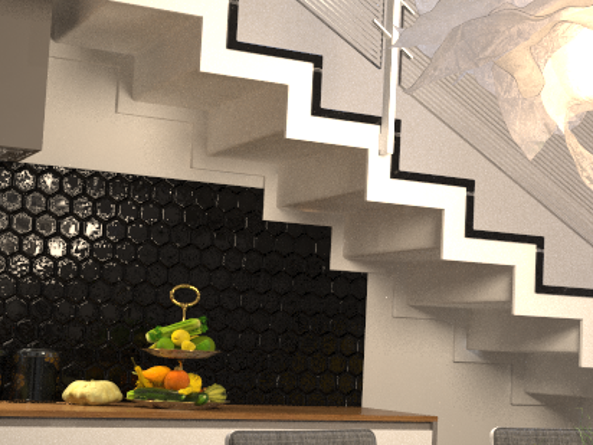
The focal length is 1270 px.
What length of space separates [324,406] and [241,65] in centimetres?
156

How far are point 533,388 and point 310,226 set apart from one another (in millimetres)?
1192

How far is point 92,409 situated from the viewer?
410cm

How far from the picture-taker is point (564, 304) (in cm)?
442

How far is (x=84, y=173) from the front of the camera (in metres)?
4.66

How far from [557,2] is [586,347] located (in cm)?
226

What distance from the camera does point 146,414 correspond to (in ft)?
13.4

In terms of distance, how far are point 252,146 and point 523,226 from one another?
146 cm

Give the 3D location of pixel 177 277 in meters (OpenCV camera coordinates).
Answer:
(-0.43, 0.20, 4.77)

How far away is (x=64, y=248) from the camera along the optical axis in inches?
182

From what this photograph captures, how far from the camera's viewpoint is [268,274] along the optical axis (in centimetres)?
492

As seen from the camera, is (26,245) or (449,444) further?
(449,444)

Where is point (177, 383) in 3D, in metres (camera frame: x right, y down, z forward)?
(-0.39, 0.54, 4.32)

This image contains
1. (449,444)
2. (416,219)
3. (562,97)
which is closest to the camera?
(562,97)

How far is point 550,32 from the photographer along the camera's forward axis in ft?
8.45

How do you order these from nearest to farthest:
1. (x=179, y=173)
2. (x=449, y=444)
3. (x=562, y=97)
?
(x=562, y=97) < (x=179, y=173) < (x=449, y=444)

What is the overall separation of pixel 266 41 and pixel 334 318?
44.0 inches

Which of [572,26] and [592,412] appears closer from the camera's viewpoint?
[572,26]

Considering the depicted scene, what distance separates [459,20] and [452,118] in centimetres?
171

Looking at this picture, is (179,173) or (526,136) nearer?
(526,136)

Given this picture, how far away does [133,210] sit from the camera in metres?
4.73

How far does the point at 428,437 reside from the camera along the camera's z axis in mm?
4478

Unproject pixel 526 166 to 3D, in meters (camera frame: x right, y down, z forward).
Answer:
(0.79, -0.19, 4.33)
